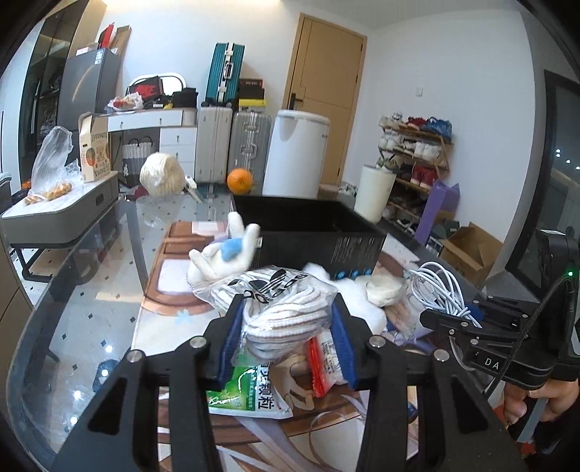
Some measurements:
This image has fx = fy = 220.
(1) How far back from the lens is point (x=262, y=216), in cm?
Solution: 32.1 centimetres.
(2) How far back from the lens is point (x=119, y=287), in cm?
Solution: 67.3 centimetres.
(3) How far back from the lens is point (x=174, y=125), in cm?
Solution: 155.0 centimetres.
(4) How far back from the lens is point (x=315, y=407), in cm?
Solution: 13.2 centimetres.
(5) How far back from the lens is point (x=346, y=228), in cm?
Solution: 32.9 centimetres.
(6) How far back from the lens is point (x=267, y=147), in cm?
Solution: 189.7 centimetres.
